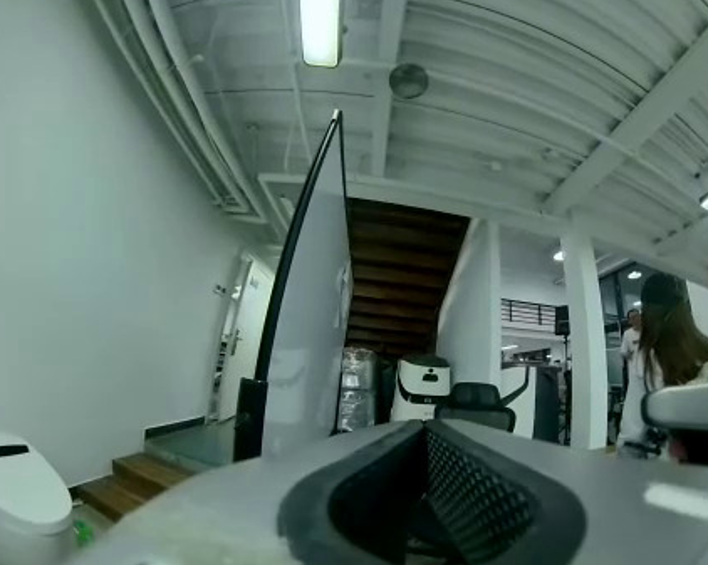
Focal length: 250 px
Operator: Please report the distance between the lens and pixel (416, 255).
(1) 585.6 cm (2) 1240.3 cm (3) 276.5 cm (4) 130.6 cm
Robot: 3
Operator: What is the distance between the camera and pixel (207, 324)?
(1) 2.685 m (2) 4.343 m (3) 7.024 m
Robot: 1
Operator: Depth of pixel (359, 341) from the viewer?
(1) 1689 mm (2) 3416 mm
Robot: 2
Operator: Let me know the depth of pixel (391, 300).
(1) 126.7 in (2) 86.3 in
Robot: 1
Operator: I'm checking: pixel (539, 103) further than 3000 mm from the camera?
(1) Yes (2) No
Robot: 2
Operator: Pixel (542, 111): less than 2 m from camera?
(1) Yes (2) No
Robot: 1
